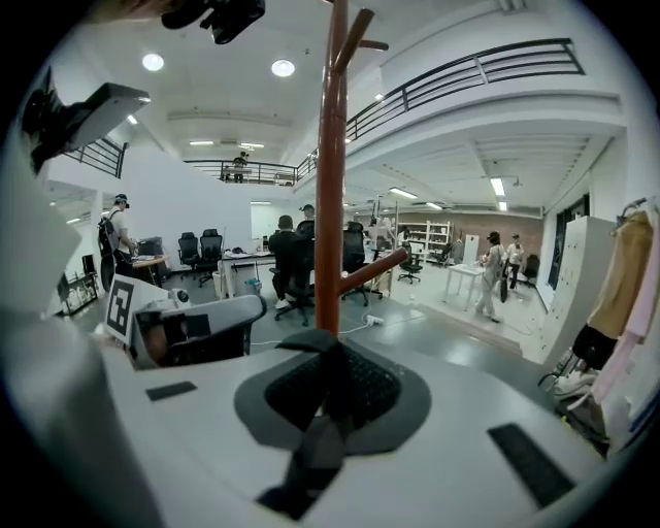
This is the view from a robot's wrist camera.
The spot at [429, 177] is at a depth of eleven feet.
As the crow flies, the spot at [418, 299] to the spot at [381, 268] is eleven feet.
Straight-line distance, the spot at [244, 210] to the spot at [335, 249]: sixteen feet.
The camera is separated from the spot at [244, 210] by thirteen feet.
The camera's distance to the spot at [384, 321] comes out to six feet.
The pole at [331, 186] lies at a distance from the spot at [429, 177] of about fifteen feet.
